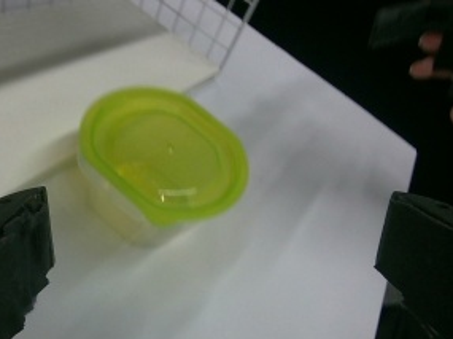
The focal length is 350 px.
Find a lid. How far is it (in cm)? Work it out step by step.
Position in the image: (164, 151)
Edges: (105, 96), (225, 208)
Apparent size = √((225 - 105)² + (208 - 96)²) = 164 px
Physical size ≈ 9.9 cm
Distance = focal length · physical size / apparent size = 350 · 9.9 / 164 = 21.1 cm
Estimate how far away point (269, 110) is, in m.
0.40
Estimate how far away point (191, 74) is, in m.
0.36
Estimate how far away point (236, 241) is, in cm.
26.4
